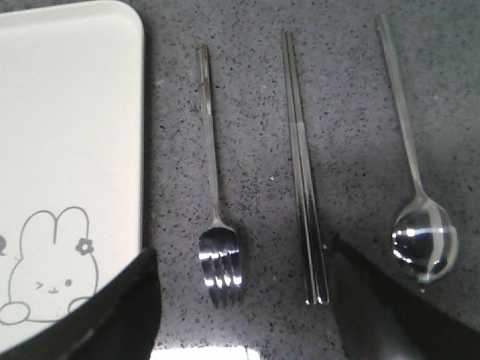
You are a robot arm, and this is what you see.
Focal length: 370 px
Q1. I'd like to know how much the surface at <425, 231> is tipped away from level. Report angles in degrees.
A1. 2

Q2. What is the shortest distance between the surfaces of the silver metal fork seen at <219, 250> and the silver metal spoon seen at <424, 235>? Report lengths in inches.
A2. 4

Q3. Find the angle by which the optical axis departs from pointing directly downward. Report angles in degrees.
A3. 16

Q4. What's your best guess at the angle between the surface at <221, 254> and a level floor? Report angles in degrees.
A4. 8

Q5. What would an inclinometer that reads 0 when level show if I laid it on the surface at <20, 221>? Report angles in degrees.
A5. 0

